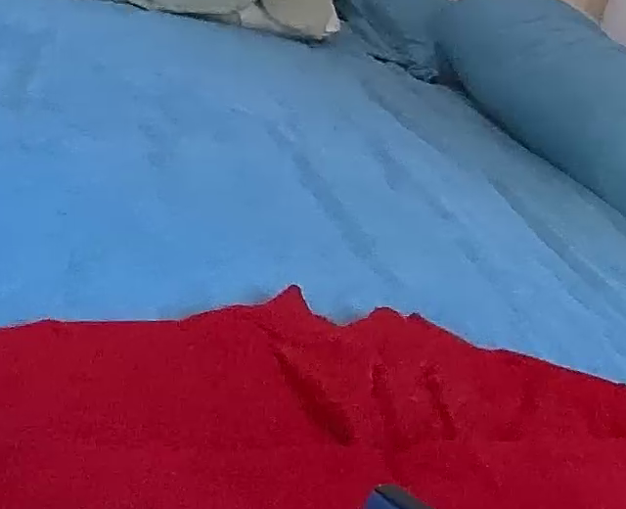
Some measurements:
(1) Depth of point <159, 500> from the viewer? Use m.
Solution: About 0.21 meters
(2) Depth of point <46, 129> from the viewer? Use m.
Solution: About 0.46 meters
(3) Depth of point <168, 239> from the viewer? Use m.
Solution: About 0.37 meters
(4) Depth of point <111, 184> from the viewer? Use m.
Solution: About 0.41 meters
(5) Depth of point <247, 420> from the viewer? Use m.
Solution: About 0.26 meters
